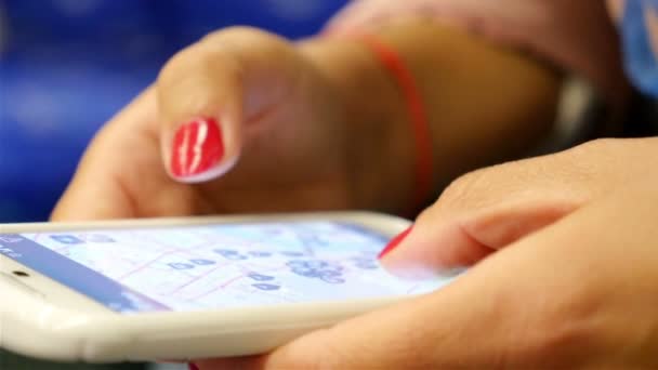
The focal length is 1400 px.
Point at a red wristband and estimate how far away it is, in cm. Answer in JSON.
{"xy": [415, 117], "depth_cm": 40.9}
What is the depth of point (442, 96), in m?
0.416
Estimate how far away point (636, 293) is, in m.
0.237
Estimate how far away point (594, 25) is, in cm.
42.9
